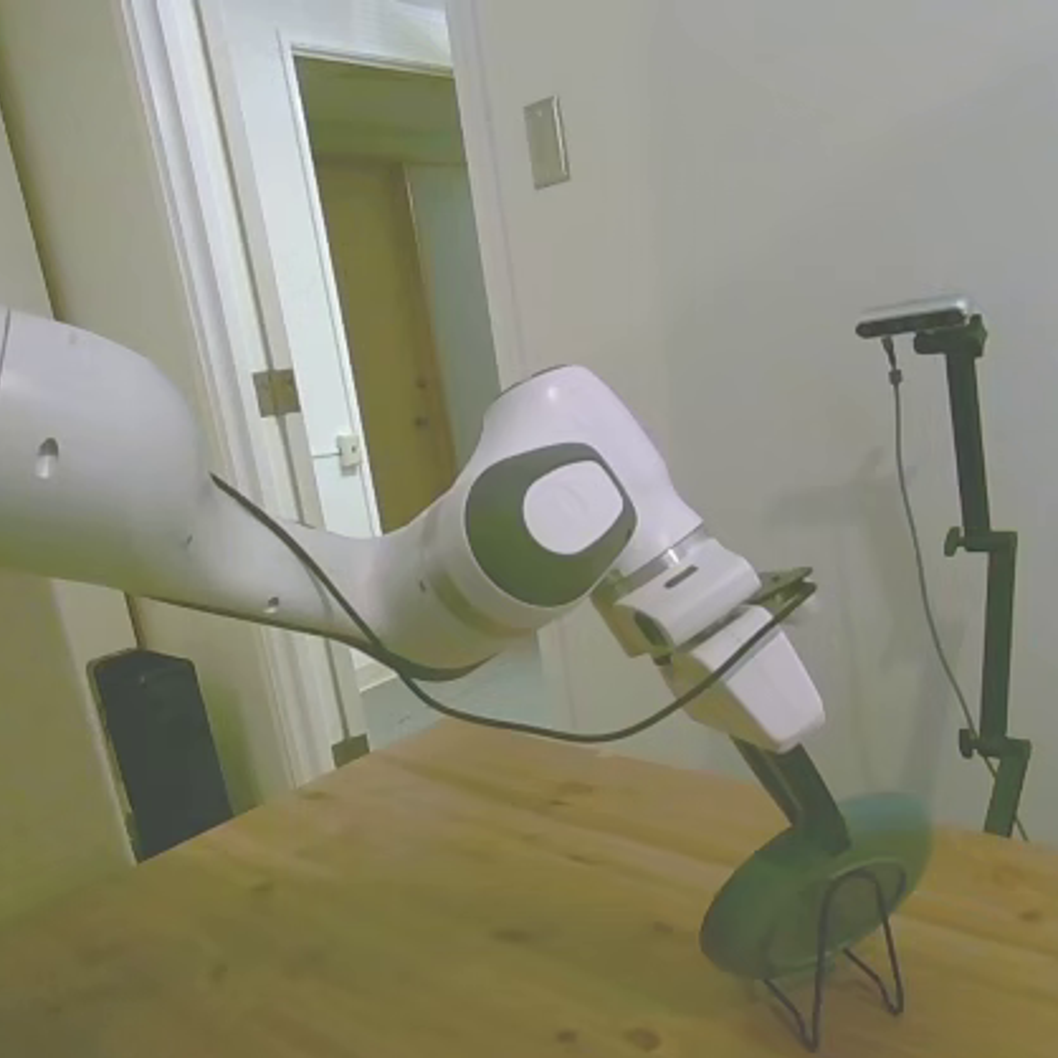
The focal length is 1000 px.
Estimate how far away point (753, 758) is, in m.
0.662
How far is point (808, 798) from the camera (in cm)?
61.2
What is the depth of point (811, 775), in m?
0.610
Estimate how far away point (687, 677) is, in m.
0.660
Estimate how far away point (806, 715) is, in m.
0.542
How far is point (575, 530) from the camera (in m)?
0.532
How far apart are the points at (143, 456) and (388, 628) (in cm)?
20.4
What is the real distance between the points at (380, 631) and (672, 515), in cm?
18.7
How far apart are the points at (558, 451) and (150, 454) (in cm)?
21.3
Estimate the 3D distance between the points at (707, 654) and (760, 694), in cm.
3.6
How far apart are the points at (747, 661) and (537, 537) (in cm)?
13.3
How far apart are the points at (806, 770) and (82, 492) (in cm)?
42.1
